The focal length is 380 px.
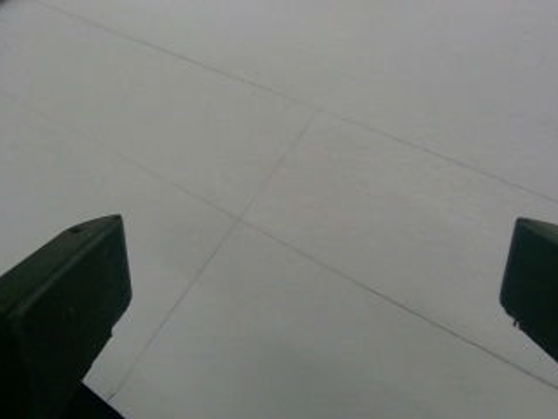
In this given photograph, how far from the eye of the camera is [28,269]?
0.214ft

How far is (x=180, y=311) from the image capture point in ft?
0.633

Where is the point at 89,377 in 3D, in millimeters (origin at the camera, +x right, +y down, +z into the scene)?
(-91, 81, 181)

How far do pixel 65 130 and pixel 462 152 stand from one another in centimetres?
26.0

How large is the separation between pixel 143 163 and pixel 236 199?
68 mm

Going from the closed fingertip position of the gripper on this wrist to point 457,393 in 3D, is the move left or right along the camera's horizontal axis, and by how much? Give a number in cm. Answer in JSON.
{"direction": "right", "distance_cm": 6.8}

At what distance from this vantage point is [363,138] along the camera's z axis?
0.766 feet

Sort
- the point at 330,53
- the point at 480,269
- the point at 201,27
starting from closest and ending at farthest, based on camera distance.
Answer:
the point at 480,269, the point at 330,53, the point at 201,27

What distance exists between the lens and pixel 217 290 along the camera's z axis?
19.6cm

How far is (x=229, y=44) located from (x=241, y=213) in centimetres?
14.8

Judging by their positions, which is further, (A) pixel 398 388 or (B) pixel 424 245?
(B) pixel 424 245

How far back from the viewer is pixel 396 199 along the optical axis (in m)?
0.211

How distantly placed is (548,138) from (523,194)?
0.045m

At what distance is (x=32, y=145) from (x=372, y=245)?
0.764 ft

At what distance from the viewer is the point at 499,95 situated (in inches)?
9.47

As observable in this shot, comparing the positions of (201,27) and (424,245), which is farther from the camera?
(201,27)

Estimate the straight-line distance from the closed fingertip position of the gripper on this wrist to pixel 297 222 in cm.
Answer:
9.8

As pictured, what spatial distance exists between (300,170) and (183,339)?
114mm

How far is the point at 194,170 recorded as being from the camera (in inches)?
9.24

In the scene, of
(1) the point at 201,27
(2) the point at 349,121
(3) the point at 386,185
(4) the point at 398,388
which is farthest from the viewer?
(1) the point at 201,27

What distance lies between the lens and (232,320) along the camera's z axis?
0.188 m

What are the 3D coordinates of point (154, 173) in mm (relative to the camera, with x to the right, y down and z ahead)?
(-78, -22, 236)

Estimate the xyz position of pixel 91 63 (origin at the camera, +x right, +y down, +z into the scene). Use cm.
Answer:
(-14.6, -11.3, 29.2)

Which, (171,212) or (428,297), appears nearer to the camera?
(428,297)

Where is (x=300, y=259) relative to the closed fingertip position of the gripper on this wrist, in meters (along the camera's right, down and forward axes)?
(0.003, 0.020, 0.088)

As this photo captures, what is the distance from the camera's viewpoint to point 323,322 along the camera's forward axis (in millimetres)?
183

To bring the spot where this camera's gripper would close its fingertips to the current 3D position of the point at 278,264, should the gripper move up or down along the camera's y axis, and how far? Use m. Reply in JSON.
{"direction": "down", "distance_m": 0.023}
